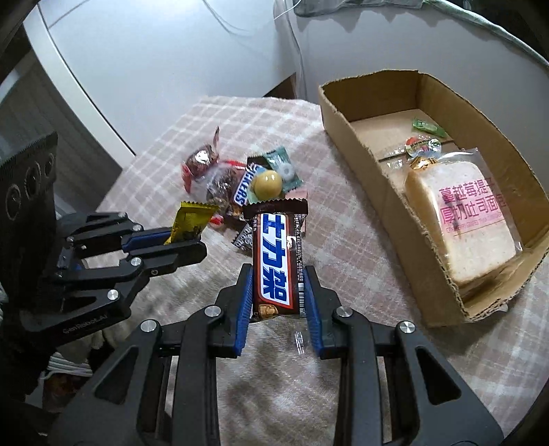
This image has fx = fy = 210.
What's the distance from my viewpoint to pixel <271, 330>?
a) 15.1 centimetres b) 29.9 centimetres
a) 15.1 centimetres
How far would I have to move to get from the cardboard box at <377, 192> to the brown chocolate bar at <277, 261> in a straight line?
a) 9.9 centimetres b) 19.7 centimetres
a) 9.9 centimetres
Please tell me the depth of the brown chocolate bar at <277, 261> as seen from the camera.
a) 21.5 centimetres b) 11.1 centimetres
b) 11.1 centimetres
